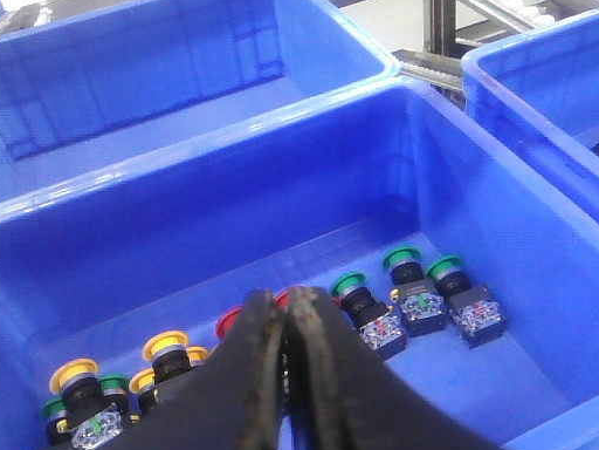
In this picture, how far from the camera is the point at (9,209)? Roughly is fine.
45 centimeters.
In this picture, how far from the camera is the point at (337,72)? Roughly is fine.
65 centimeters.
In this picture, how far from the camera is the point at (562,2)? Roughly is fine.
97 centimeters.
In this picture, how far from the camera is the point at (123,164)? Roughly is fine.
47 centimeters.
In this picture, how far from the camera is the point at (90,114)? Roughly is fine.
76 centimeters.
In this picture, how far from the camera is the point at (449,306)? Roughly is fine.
51 centimeters.
